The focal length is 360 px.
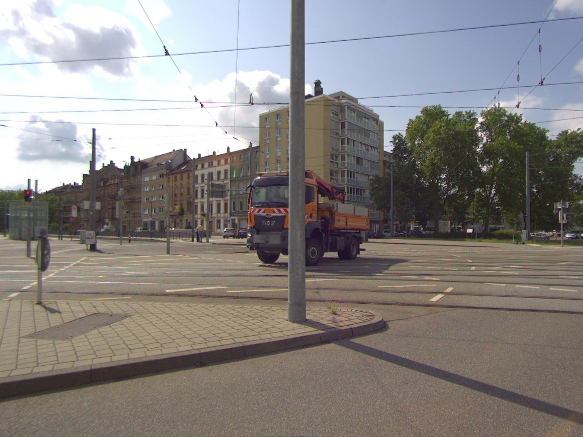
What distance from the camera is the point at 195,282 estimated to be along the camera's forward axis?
29.7ft

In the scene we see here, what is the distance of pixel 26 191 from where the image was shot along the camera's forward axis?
17061 millimetres

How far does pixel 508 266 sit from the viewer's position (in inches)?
517

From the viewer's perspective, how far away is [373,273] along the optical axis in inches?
423

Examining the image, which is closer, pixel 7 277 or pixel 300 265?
pixel 300 265

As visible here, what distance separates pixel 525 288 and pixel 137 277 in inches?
379

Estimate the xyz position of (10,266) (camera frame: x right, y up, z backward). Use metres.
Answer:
(-9.66, -1.57, -12.32)

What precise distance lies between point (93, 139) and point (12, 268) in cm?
1443

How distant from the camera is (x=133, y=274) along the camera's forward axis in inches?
402

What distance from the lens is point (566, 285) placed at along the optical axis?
8.77 m

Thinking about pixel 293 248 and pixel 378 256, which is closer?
pixel 293 248

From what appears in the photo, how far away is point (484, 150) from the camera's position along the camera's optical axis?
52604 mm

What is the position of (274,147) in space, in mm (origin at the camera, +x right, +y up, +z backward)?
(-3241, 12705, -66600)

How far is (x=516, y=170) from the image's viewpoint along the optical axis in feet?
169

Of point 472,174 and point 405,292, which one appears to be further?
point 472,174

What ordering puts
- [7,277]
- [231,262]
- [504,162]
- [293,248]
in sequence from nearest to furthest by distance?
[293,248]
[7,277]
[231,262]
[504,162]

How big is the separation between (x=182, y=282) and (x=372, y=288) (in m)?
4.59

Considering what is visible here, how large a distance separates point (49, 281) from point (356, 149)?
59.9m

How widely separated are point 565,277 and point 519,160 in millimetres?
49986

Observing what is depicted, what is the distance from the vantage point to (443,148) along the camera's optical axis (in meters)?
49.0

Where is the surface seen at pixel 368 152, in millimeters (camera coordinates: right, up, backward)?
(14380, 11842, -67332)

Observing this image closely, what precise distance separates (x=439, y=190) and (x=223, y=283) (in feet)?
171

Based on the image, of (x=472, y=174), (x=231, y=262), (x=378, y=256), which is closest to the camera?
(x=231, y=262)
